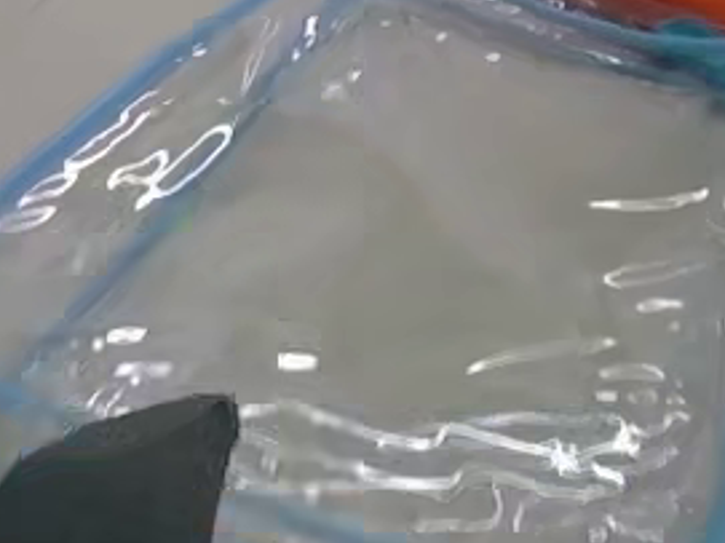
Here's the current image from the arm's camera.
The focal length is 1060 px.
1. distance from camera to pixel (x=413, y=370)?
0.274 metres
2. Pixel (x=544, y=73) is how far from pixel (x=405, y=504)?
0.193 metres
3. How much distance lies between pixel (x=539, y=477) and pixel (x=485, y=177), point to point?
0.120 metres
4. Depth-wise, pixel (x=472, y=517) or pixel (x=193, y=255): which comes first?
Pixel (x=472, y=517)
